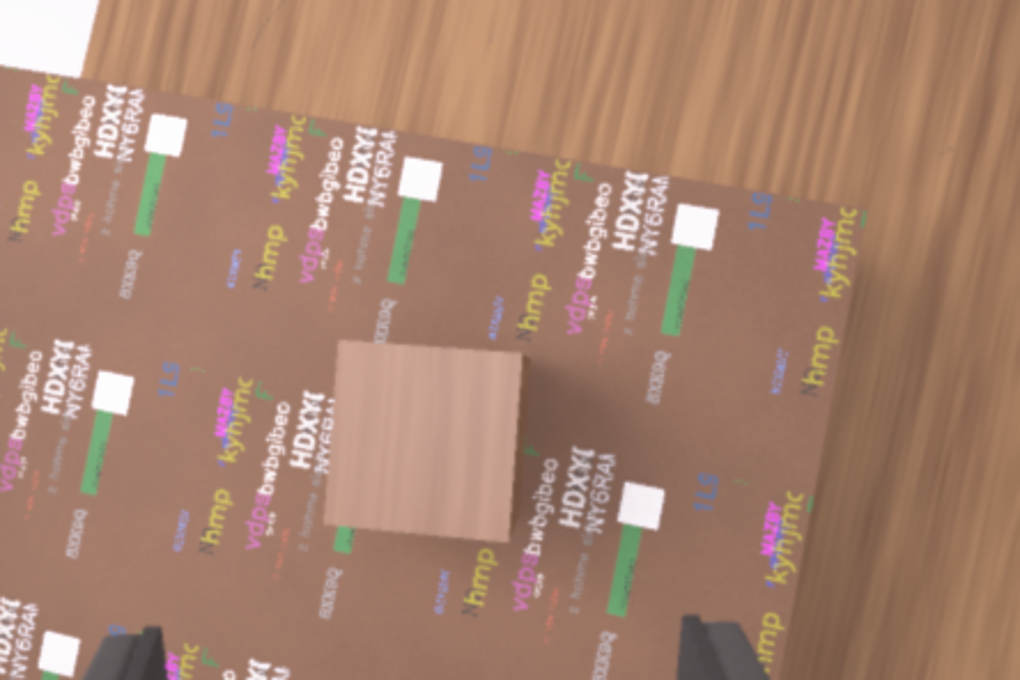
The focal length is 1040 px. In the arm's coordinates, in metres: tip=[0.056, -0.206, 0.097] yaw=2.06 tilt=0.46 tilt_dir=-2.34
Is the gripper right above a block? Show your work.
Block: at (428, 439)
Going straight down, the gripper lands at: (500, 525)
Error right in the picture ≈ -0.009 m
Error up in the picture ≈ 0.017 m
Picture right, in the arm's axes = (cos(yaw), sin(yaw)) = (cos(2.06), sin(2.06)) = (-0.470, 0.883)
Picture up, in the arm's axes = (-sin(yaw), cos(yaw)) = (-0.883, -0.470)
Move = error right × picture right + error up × picture up = -0.009 × (-0.470, 0.883) + 0.017 × (-0.883, -0.470) = (-0.011, -0.016) m
Target = tip + move = (0.056, -0.206) + (-0.011, -0.016) = (0.045, -0.222) m
Length of the move = √((-0.011)² + (-0.016)²) = 0.019 m
Lined up (within 0.02 m)? 0.019 < 0.02, so yes
